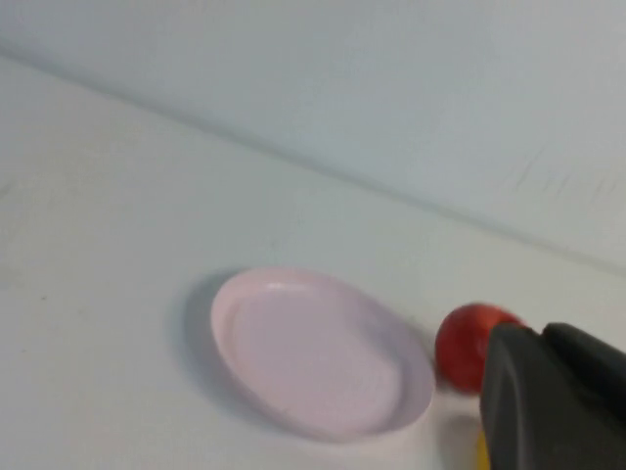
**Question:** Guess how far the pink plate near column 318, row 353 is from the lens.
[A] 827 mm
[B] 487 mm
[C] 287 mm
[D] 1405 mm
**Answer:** [B] 487 mm

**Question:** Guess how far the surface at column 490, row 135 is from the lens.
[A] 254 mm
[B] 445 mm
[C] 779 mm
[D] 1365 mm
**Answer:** [C] 779 mm

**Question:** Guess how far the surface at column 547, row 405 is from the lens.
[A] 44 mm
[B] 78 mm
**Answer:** [B] 78 mm

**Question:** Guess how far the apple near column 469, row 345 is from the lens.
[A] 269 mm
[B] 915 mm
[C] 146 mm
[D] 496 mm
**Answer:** [D] 496 mm

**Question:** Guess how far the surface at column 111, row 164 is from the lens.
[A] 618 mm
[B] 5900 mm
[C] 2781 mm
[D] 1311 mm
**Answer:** [A] 618 mm

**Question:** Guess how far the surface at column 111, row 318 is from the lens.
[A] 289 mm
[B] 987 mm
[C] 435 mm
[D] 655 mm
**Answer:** [C] 435 mm

